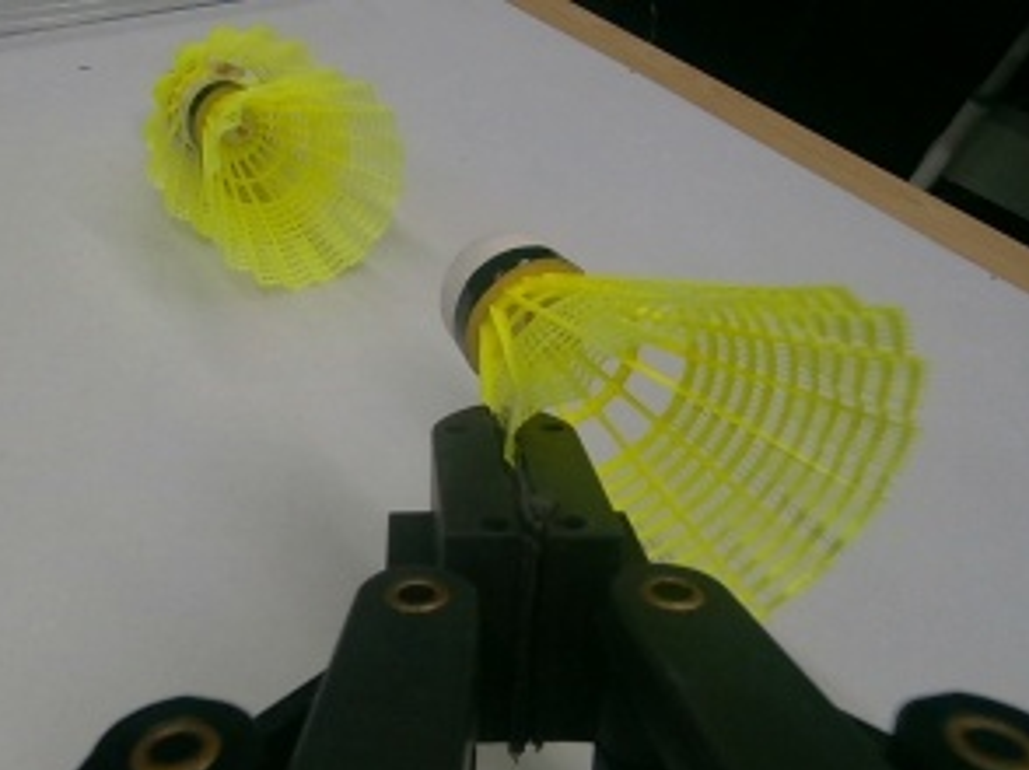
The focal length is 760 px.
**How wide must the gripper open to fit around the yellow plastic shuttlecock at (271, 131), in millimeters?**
Close to 81mm.

